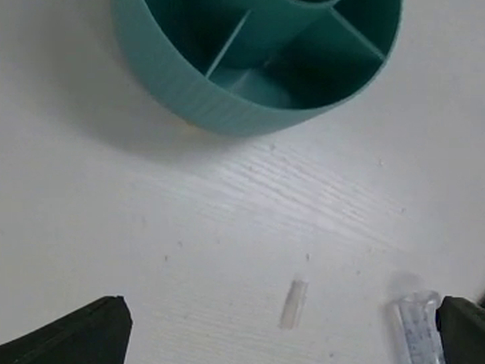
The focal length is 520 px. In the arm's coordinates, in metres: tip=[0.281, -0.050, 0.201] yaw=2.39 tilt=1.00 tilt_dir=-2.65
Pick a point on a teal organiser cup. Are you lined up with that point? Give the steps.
Teal organiser cup: pixel (253, 27)
Where the gripper would land if lowered vertically: (158, 289)
Offset right in the image ≈ 0.031 m
Offset up in the image ≈ 0.131 m
Image right, in the arm's axes = (cos(yaw), sin(yaw)) = (cos(2.39), sin(2.39)) = (-0.731, 0.683)
Image up, in the arm's axes = (-sin(yaw), cos(yaw)) = (-0.683, -0.731)
Move = offset right · image right + offset up · image up = 0.031 · (-0.731, 0.683) + 0.131 · (-0.683, -0.731) = (-0.112, -0.075) m
New position = tip + move = (0.281, -0.050) + (-0.112, -0.075) = (0.169, -0.125) m
Length of the move = √((-0.112)² + (-0.075)²) = 0.135 m
Lined up (within 0.02 m)? 0.135 ≥ 0.02, so no
